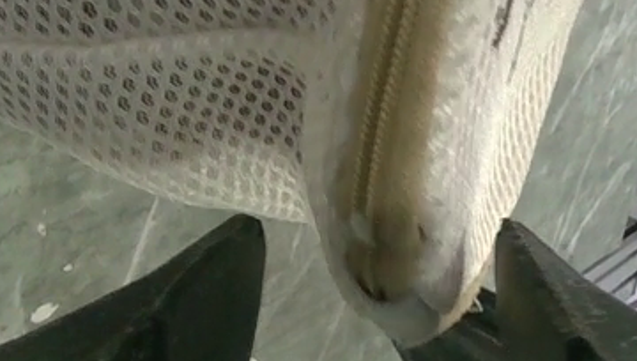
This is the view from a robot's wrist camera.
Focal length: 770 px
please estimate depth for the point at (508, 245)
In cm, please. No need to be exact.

13cm

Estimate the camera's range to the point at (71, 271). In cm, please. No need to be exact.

25cm

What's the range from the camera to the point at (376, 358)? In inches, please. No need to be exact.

16in

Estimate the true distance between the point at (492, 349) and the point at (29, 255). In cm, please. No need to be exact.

14cm

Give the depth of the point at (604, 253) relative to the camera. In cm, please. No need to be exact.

62cm

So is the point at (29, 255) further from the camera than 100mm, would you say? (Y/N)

Y

